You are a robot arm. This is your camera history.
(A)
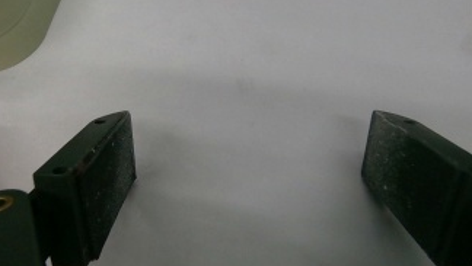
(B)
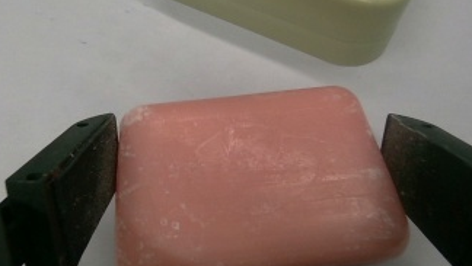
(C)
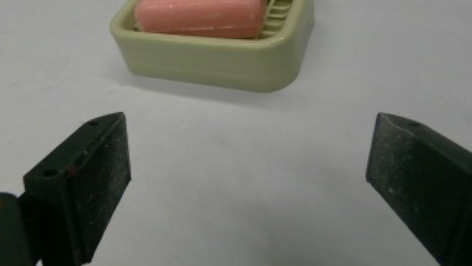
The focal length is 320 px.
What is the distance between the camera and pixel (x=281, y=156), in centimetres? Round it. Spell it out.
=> sixteen centimetres
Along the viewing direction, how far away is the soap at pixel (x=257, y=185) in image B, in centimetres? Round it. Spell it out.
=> eight centimetres
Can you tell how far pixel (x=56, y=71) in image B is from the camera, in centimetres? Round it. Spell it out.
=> fourteen centimetres
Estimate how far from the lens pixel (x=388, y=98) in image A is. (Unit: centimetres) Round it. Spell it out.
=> twelve centimetres
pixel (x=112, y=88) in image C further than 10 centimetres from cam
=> yep
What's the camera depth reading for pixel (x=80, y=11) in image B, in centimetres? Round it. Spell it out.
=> sixteen centimetres
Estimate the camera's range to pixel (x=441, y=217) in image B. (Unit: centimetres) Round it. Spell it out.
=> seven centimetres
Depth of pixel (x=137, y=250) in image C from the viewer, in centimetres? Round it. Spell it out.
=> fifteen centimetres
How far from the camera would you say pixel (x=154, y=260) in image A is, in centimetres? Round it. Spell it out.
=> nine centimetres
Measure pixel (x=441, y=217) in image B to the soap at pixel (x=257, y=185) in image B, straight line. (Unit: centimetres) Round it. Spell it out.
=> four centimetres
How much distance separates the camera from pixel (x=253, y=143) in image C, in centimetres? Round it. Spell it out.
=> seventeen centimetres
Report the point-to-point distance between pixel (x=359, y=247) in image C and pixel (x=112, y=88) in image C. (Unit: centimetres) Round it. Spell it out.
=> seventeen centimetres
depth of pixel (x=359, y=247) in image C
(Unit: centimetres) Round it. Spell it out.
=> thirteen centimetres
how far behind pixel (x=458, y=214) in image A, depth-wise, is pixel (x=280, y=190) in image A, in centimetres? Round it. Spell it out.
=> four centimetres
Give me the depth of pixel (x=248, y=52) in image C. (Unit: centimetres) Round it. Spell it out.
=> seventeen centimetres
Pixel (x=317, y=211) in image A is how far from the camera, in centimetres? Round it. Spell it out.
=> ten centimetres
